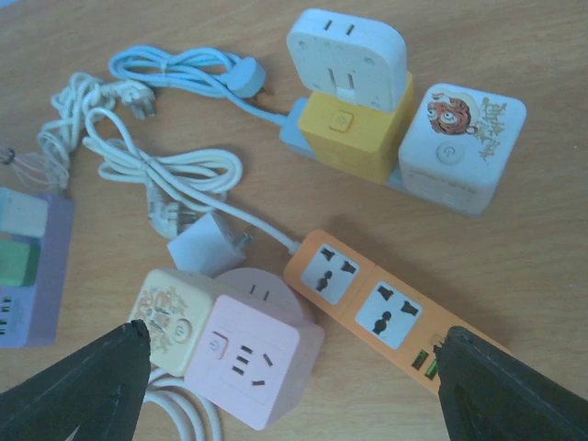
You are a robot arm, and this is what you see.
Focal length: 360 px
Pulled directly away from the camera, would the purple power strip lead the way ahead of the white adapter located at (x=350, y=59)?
Yes
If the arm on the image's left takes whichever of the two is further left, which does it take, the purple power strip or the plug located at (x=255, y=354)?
The purple power strip
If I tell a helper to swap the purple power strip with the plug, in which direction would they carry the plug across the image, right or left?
Left
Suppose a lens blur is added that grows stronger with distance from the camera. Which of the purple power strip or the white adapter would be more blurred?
The purple power strip
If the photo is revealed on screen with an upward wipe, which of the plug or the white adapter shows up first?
The plug
